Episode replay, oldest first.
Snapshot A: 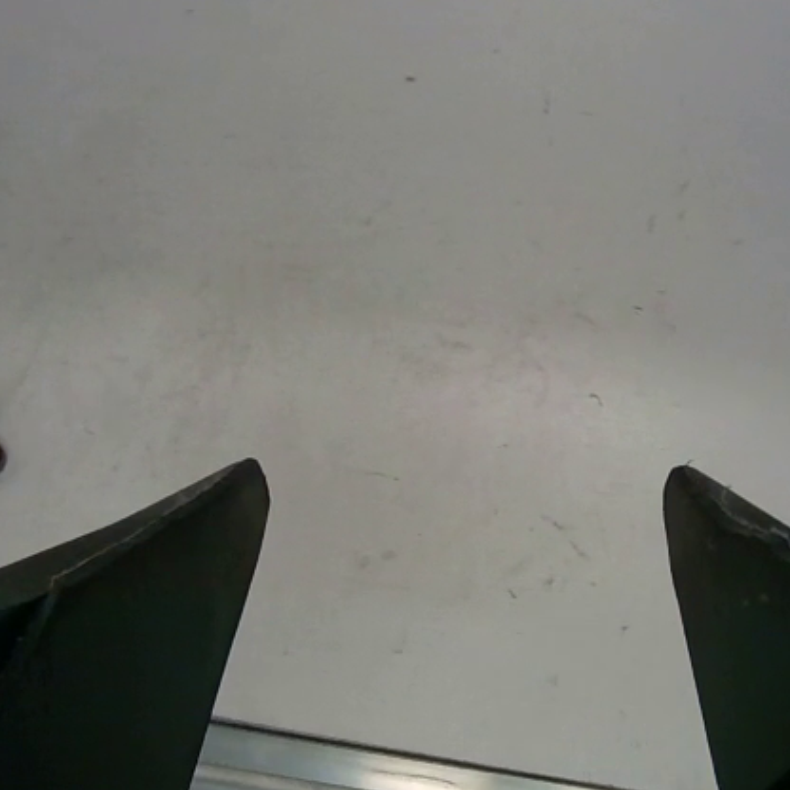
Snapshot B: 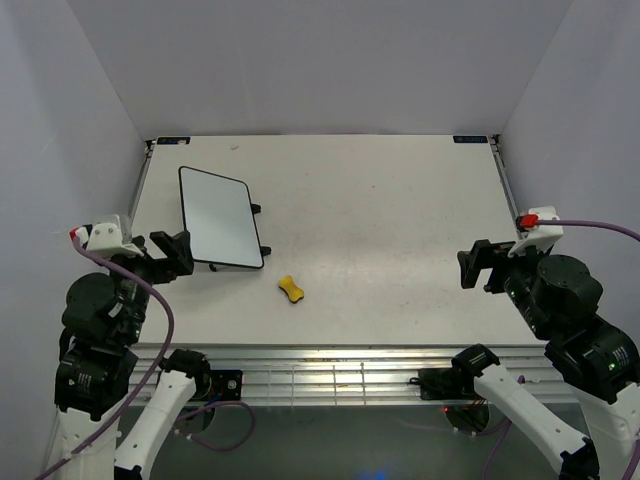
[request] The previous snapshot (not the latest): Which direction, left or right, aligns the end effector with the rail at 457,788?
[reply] Left.
